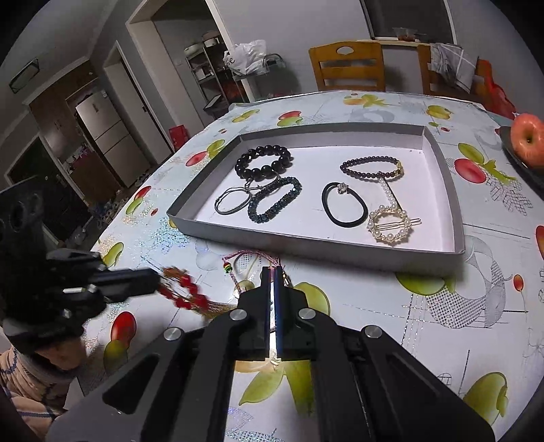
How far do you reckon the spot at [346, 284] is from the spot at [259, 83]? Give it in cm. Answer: 154 centimetres or so.
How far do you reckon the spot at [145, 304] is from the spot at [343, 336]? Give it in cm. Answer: 22 centimetres or so.
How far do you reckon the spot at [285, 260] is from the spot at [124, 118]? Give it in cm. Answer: 364 centimetres or so.
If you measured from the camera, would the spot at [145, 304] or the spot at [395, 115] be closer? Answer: the spot at [145, 304]
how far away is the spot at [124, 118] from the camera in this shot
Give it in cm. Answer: It's 242 centimetres away.
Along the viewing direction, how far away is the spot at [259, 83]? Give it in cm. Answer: Its depth is about 127 centimetres.
